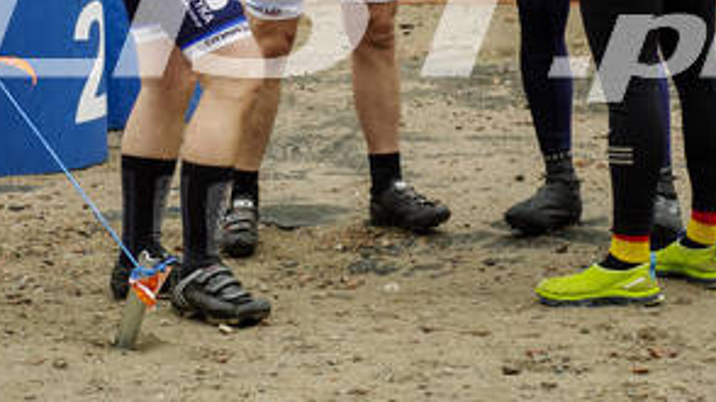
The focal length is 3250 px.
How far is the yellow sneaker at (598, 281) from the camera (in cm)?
723.5
